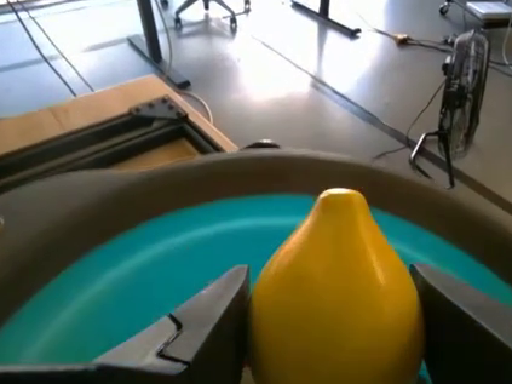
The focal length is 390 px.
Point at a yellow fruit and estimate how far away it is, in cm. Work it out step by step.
Position in the image: (338, 294)
Endpoints: (250, 302), (422, 326)
Size in pixels = sqrt((422 - 250)**2 + (326 - 302)**2) = 174 px
Physical size ~ 4.0 cm
Distance from the camera = focal length * physical size / size in pixels = 390 * 4.0 / 174 = 9.0 cm
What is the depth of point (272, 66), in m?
2.456
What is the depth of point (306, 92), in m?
2.261
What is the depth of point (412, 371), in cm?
8.7
